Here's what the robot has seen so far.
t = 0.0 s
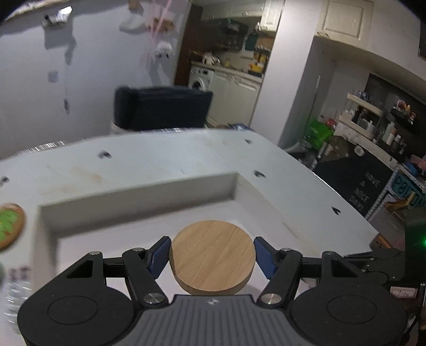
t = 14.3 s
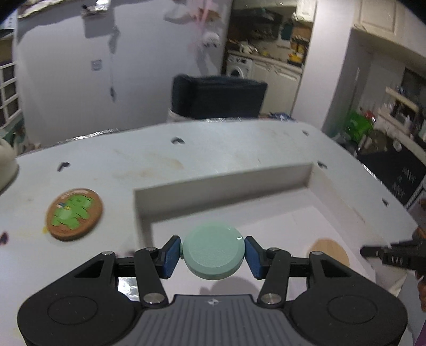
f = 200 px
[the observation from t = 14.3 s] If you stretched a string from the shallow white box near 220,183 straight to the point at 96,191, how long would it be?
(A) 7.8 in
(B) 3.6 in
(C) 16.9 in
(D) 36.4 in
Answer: A
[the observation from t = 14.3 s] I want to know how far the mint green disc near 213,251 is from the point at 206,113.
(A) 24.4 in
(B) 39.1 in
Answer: A
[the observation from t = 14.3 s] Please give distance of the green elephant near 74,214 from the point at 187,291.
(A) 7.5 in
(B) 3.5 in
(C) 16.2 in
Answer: A
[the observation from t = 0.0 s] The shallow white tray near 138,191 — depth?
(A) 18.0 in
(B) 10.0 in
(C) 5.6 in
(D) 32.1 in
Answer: B
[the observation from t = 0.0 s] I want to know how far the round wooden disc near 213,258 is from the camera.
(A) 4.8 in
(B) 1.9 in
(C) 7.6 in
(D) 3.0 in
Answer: A
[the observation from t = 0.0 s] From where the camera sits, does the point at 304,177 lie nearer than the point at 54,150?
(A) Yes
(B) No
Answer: B
